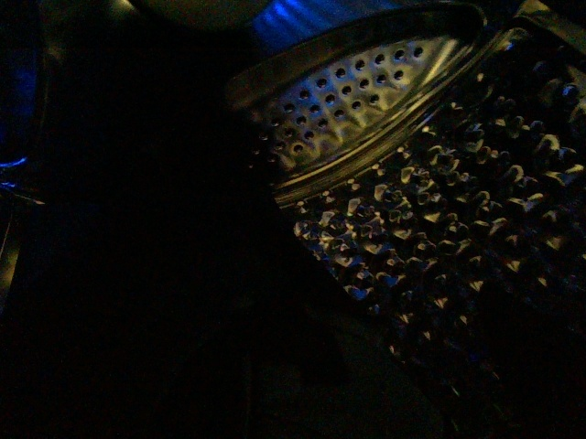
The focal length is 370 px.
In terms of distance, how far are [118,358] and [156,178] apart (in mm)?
255

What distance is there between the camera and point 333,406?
191 millimetres

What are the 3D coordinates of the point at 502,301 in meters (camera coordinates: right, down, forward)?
(0.052, 0.019, 0.090)

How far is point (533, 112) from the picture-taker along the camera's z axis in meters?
0.288

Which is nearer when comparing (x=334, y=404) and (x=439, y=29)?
(x=334, y=404)

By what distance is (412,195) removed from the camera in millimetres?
327

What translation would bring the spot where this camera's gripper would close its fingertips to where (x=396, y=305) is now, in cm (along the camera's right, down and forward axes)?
(7.2, 4.5, 18.5)

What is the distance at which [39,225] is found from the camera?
0.277m

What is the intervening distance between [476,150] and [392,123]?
8.2cm

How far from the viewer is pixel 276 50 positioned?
27.7 cm

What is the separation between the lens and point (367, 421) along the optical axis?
0.186 metres

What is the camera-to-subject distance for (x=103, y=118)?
0.862ft

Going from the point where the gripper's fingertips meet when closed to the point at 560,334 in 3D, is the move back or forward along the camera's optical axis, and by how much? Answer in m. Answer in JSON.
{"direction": "back", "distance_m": 0.025}

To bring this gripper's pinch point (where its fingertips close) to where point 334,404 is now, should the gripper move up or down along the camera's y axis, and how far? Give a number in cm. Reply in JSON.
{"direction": "down", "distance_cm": 7.7}

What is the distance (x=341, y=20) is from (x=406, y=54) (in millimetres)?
80

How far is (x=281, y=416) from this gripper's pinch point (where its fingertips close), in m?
0.118

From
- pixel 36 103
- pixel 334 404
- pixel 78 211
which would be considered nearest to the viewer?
pixel 334 404

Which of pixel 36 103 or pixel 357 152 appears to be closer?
pixel 36 103

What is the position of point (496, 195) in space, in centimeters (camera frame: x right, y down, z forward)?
(16.2, -2.3, 28.7)

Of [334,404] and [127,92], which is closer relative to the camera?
[334,404]

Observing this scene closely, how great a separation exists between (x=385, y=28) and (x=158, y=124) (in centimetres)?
19.6

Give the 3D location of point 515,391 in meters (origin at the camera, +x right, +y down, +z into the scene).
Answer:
(0.053, 0.040, 0.086)

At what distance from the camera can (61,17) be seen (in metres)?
0.206

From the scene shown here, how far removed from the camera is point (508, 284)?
0.264 m

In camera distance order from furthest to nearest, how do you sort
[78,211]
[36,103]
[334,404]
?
[78,211]
[36,103]
[334,404]
